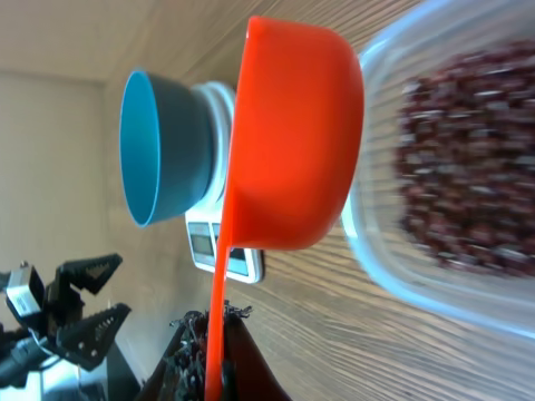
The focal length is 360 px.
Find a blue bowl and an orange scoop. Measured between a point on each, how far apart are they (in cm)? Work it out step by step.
Blue bowl: at (165, 131), depth ≈ 32.1 cm
Orange scoop: at (299, 89), depth ≈ 9.3 cm
Difference in the image plane ≈ 7.6 cm
Depth difference = 32.1 − 9.3 = 22.8 cm
Distance = √(difference in the image plane² + depth difference²) = √(7.6² + 22.8²) = 24.0 cm
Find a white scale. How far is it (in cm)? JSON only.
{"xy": [215, 94], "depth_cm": 37.6}
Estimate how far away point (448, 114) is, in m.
0.157
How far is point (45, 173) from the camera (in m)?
1.024
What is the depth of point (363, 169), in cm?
17.2
